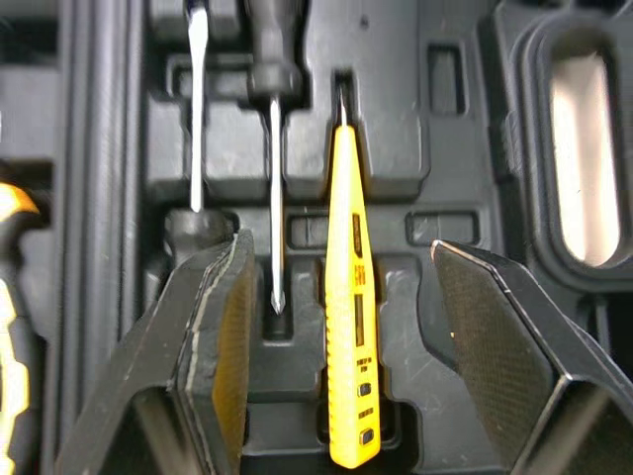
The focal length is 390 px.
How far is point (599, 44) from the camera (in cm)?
13.9
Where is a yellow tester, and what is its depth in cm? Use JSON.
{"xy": [351, 327], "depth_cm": 12.7}
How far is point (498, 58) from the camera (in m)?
0.14
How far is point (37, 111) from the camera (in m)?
0.12
